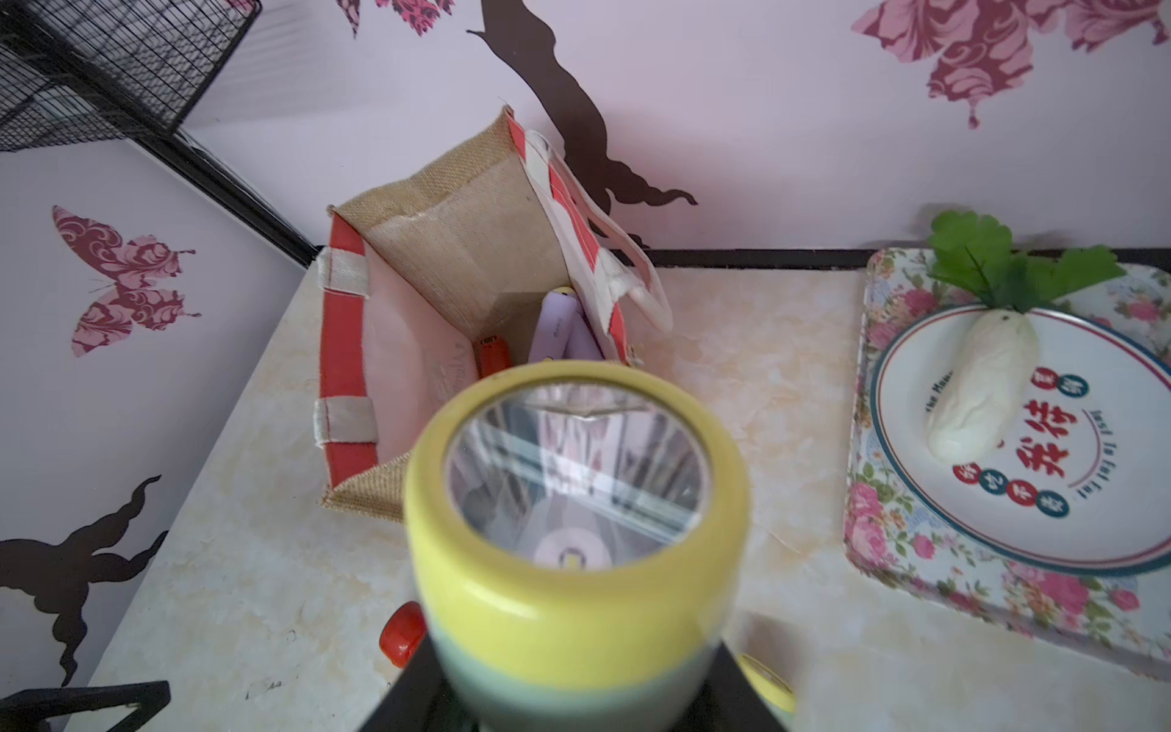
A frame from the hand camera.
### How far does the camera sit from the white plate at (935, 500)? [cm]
33.1cm

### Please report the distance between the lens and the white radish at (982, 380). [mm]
316mm

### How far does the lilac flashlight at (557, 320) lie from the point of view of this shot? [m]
0.446m

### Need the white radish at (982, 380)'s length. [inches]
4.9in

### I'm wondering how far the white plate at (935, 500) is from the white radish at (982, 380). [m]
0.096m

